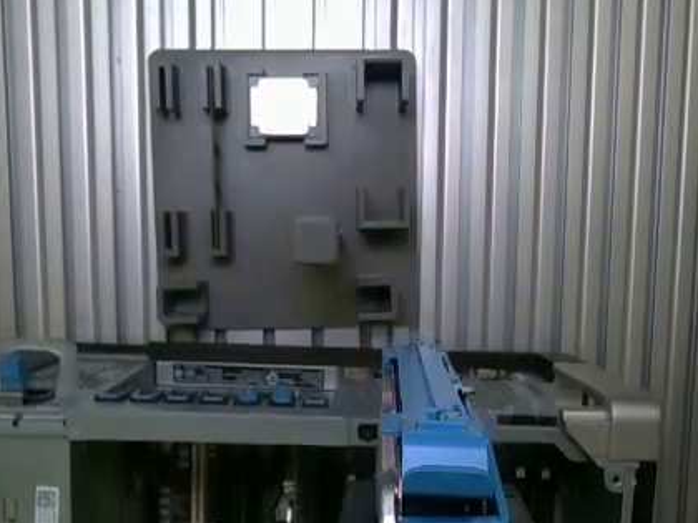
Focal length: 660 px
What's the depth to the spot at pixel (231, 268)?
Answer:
0.531 m.
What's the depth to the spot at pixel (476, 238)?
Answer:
0.536 m.
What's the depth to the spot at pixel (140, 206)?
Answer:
0.535 m.
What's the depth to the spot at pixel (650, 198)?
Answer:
0.537 m.
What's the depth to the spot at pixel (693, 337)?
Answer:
0.540 m.
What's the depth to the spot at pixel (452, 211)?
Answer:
0.536 m.
